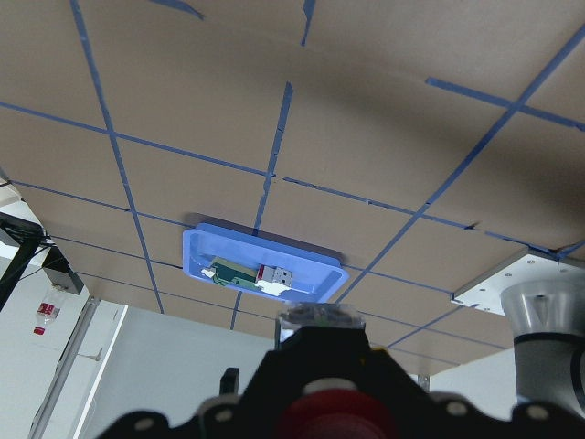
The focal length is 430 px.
**what depth is the surface at [179, 97] at
(Unit: cm) Reply in plain English.**
I'd estimate 53.3 cm.

**Would the surface at [20, 367] be more than 100 cm from the camera in this shot? Yes or no?**
Yes

**depth of the surface at [244, 230]
(Unit: cm) Reply in plain English.**
About 80.8 cm from the camera.

**Need depth of the surface at [318, 113] from the camera. (Unit: cm) Reply in plain English.**
Approximately 51.3 cm.

